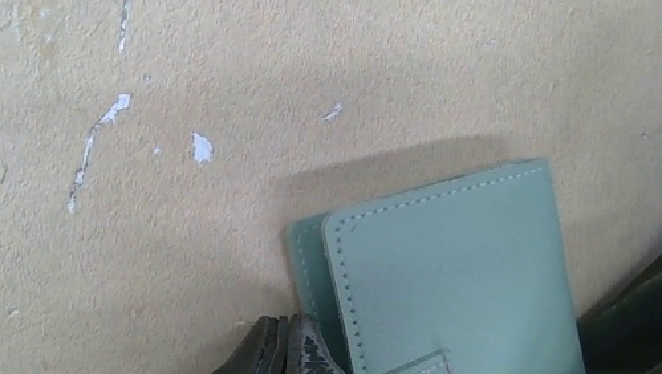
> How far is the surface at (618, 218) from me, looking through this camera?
0.198 m
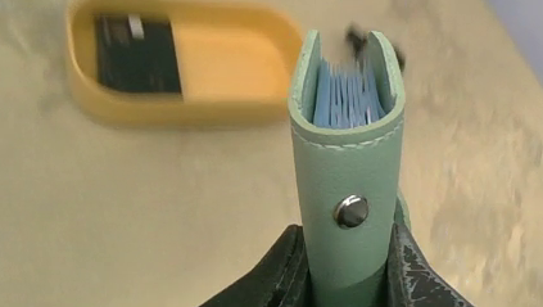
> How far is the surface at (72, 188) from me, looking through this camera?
0.407 m
